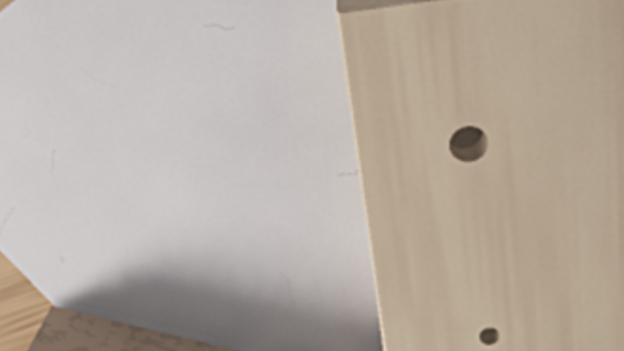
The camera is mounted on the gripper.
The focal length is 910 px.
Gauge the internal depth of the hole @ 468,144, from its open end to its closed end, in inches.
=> 0.3
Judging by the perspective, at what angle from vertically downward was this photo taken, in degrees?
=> 24
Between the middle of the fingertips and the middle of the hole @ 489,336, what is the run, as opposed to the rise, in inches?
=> 1.3
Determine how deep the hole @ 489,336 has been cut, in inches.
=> 0.2
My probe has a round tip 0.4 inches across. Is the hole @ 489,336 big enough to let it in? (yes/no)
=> no
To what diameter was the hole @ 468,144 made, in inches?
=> 0.3
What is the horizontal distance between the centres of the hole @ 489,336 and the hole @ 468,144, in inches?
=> 1.8
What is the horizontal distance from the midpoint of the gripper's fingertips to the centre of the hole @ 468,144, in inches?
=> 1.4
